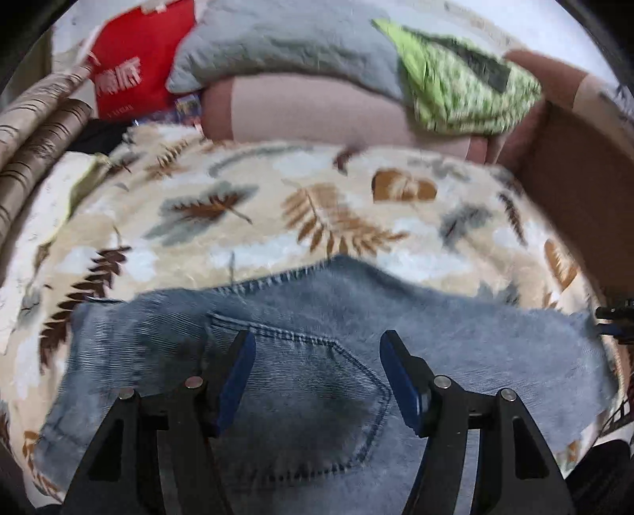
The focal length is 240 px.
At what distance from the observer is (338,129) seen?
1.633ft

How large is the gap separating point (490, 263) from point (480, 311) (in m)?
0.105

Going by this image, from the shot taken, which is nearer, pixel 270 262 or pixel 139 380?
pixel 139 380

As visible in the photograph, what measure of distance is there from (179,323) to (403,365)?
0.469 ft

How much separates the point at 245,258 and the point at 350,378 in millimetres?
152

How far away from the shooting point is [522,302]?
0.220 metres

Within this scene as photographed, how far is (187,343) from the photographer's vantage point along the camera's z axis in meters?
0.142

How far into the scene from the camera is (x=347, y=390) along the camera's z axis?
0.154 meters

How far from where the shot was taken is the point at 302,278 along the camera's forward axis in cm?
21.7

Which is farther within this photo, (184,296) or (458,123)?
(458,123)

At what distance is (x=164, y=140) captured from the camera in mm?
421

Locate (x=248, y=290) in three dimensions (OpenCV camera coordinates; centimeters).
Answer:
(-5.8, 1.6, 20.4)

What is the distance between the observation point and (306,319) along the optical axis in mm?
191

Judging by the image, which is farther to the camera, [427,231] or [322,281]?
[427,231]

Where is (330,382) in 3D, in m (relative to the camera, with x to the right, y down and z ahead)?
(0.010, 0.077, 0.157)

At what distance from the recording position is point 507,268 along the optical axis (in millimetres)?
253

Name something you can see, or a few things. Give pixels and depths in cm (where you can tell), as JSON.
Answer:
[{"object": "leaf-patterned blanket", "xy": [277, 214], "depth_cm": 29.6}, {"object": "red bag", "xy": [134, 67]}, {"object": "green patterned cloth", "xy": [455, 87], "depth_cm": 35.8}, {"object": "grey pillow", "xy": [285, 40]}]

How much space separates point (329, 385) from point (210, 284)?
14.0 centimetres
